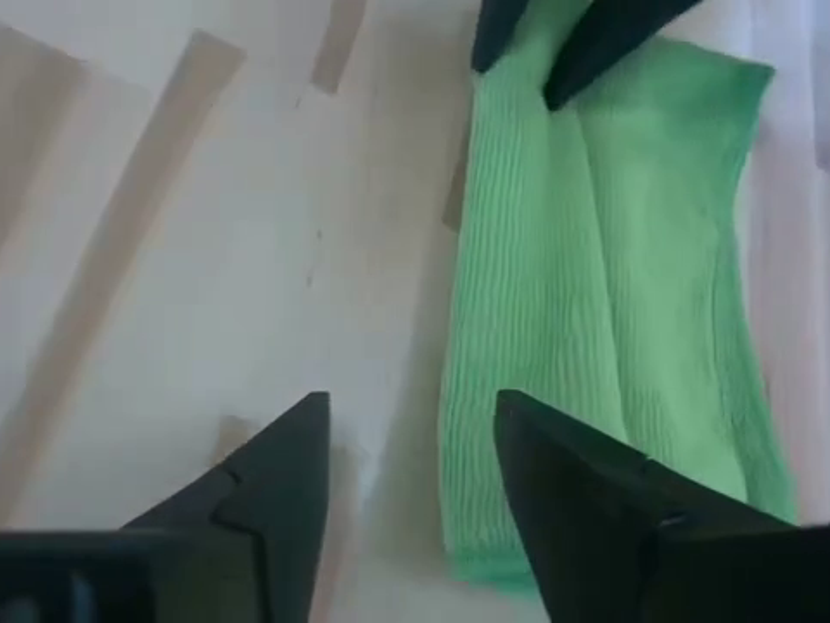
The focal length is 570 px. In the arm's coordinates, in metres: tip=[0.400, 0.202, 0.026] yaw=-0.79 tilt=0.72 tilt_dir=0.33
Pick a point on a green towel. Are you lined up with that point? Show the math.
Green towel: pixel (597, 322)
Going straight down, the gripper lands at: (344, 425)
Gap right in the picture: about 0.080 m
Gap up in the picture: about 0.034 m
Picture right, in the arm's axes = (cos(yaw), sin(yaw)) = (cos(-0.79), sin(-0.79)) = (0.704, -0.710)
Picture up, in the arm's axes = (-sin(yaw), cos(yaw)) = (0.710, 0.704)
Move = gap right * picture right + gap up * picture up = 0.080 * (0.704, -0.710) + 0.034 * (0.710, 0.704) = (0.080, -0.033) m
New position = tip + move = (0.400, 0.202) + (0.080, -0.033) = (0.480, 0.169) m
Length of the move = sqrt(0.080^2 + (-0.033)^2) = 0.087 m
Lined up (within 0.02 m)? 0.087 >= 0.02, so no
